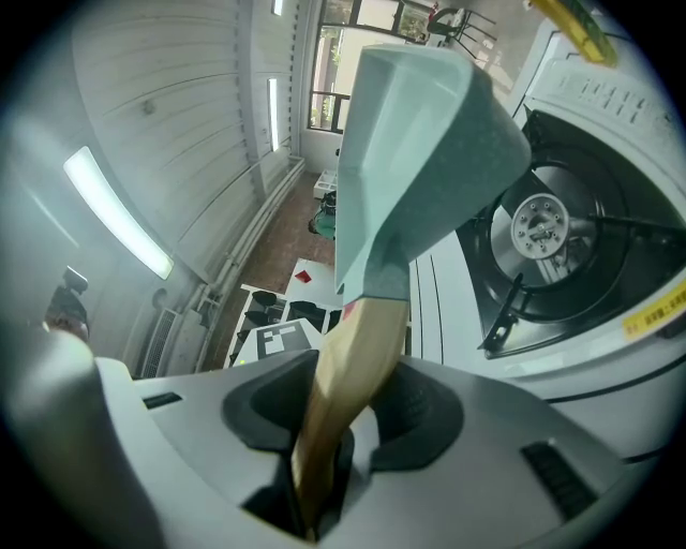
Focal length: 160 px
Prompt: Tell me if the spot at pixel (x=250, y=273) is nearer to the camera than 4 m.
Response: Yes

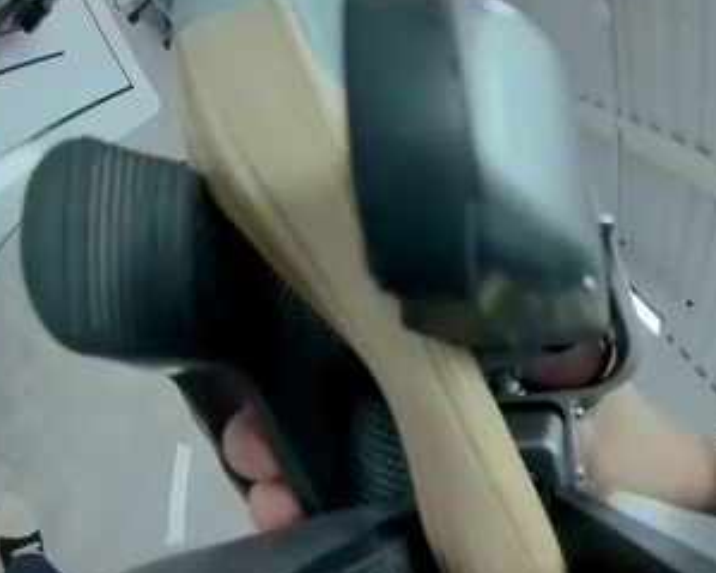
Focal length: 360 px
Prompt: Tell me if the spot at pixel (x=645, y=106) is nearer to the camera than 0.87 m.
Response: No

